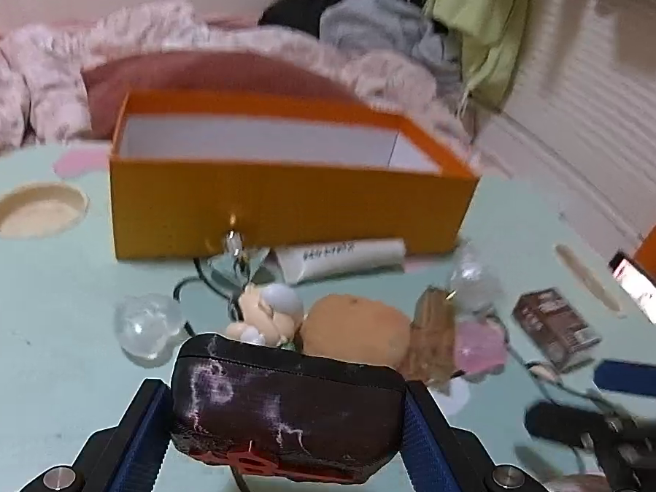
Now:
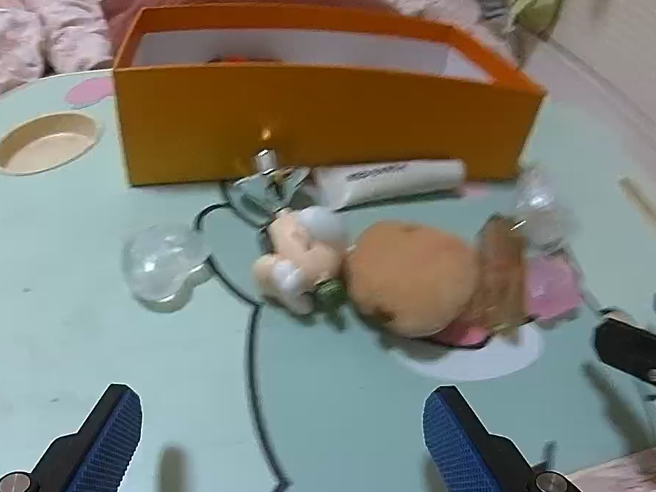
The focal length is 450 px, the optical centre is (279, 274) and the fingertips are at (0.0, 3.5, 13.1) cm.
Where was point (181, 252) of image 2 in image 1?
[164, 317]
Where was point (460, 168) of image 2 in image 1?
[401, 247]
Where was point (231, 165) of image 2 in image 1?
[203, 244]
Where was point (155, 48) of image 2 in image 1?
[138, 132]
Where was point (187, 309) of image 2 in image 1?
[169, 365]
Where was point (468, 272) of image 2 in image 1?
[404, 337]
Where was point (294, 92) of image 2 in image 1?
[260, 182]
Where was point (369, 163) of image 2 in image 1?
[322, 244]
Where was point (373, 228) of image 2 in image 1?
[324, 300]
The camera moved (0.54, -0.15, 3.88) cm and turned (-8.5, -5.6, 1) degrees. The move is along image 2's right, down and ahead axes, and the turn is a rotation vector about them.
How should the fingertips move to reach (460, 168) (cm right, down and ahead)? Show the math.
In image 1: (401, 247)
Lens distortion: too large to triangulate
Estimated depth: about 23.7 cm
Right of the camera: about 10.3 cm
Down from the camera: about -6.1 cm
From the fingertips = (right, down, depth) - fingertips = (10.3, -6.1, 23.7) - (0.0, 3.5, 13.1) = (10.3, -9.6, 10.6) cm
If I closed now, would that point be between the fingertips? no
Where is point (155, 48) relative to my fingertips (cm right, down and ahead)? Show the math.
In image 1: (138, 132)
Lens distortion: too large to triangulate
Estimated depth: about 28.1 cm
Right of the camera: about -8.8 cm
Down from the camera: about -16.0 cm
From the fingertips = (right, down, depth) - fingertips = (-8.8, -16.0, 28.1) - (0.0, 3.5, 13.1) = (-8.8, -19.5, 15.0) cm
If I closed now, would that point be between the fingertips? no
